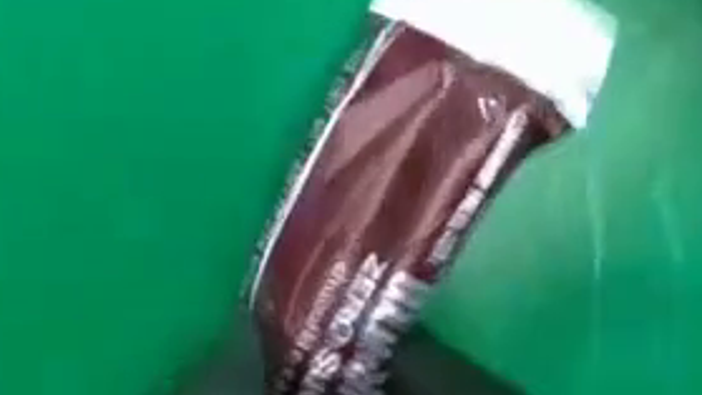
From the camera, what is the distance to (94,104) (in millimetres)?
102

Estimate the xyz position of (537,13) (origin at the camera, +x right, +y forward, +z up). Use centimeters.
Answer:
(2.1, 9.8, 2.1)

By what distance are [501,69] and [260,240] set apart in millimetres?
35

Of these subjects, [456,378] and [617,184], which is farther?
[617,184]

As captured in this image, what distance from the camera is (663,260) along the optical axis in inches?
4.43

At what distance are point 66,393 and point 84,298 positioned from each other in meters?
0.013

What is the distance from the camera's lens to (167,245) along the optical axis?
10.4cm

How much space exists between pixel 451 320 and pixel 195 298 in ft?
0.111

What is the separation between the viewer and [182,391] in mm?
80

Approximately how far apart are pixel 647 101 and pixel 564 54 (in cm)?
2.0

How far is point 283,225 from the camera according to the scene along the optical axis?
0.317ft

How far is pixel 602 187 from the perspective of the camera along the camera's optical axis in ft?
0.365

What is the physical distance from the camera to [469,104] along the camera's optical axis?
0.095m

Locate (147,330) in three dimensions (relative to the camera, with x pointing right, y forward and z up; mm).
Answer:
(-27, 104, -17)

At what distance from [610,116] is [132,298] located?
67mm

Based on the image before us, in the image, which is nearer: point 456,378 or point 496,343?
point 456,378

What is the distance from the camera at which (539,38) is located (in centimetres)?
9.7

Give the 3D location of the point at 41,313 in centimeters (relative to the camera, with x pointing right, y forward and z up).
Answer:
(-4.0, 10.2, -1.5)

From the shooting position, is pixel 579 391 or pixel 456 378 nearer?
pixel 456 378

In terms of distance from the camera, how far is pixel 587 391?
0.367 ft

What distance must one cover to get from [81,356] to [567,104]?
68mm
